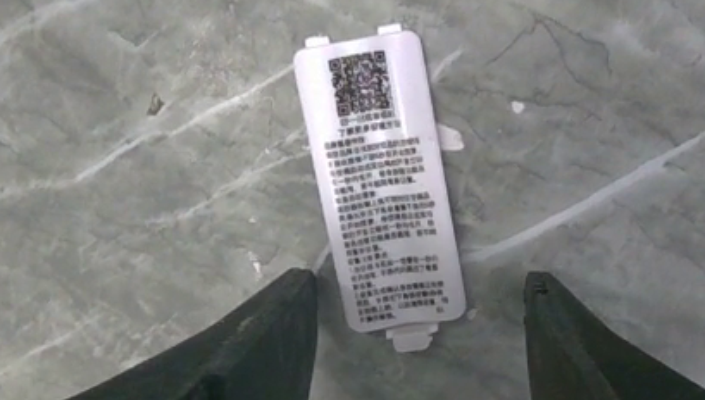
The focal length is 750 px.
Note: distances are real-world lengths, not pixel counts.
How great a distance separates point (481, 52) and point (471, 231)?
36 millimetres

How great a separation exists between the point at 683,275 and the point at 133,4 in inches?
4.65

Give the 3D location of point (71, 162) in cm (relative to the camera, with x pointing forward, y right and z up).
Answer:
(15.6, -5.5, 0.7)

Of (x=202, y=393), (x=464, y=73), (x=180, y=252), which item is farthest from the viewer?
(x=180, y=252)

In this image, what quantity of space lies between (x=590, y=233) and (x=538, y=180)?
0.015 meters

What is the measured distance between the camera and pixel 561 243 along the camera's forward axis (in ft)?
0.478

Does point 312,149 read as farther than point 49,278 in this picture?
No

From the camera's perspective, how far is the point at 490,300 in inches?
6.00

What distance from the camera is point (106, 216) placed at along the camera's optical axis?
0.158 metres

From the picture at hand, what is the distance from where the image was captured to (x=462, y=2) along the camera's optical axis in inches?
5.24

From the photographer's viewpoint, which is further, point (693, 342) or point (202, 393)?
point (693, 342)

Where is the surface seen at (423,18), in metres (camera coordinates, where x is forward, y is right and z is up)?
(0.135, 0.013, 0.033)

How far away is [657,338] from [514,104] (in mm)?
59

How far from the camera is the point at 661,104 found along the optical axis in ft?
0.438

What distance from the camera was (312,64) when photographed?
14.0cm

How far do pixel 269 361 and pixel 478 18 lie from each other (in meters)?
0.070

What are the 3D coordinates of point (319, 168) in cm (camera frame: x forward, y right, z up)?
(14.7, -0.6, 0.6)

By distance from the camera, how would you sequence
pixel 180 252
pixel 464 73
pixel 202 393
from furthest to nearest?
1. pixel 180 252
2. pixel 464 73
3. pixel 202 393

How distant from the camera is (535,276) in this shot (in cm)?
14.1

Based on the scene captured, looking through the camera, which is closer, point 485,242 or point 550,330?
point 550,330

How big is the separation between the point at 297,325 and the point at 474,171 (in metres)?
0.044

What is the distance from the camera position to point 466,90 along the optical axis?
138mm

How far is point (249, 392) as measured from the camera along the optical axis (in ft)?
0.340
